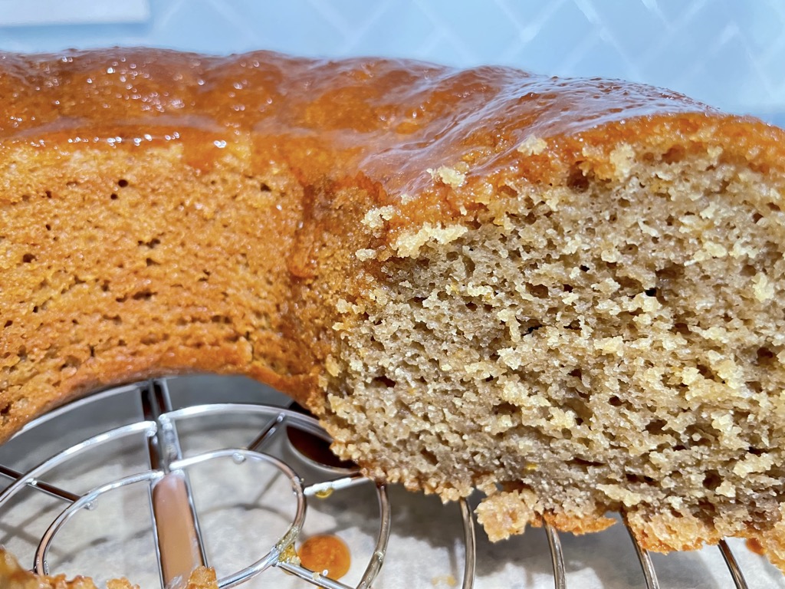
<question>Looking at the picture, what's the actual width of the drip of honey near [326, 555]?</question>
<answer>1.1 centimetres</answer>
